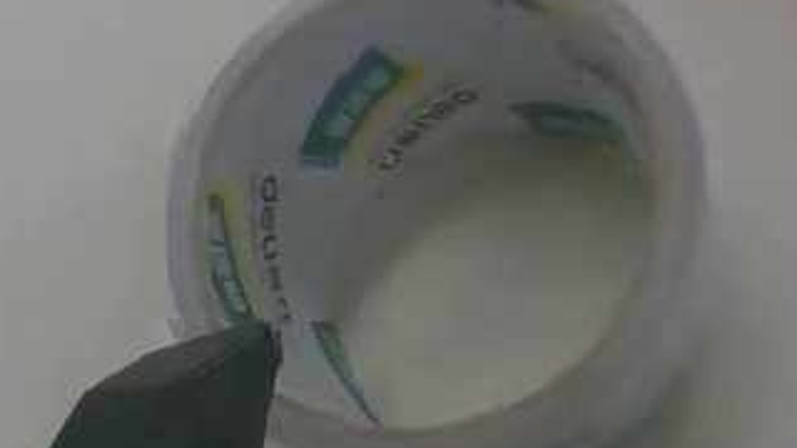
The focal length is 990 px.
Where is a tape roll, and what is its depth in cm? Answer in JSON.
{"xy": [422, 53], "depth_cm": 17.2}
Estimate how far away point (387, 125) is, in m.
0.183
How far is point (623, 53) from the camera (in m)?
0.151
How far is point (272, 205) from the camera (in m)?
0.172
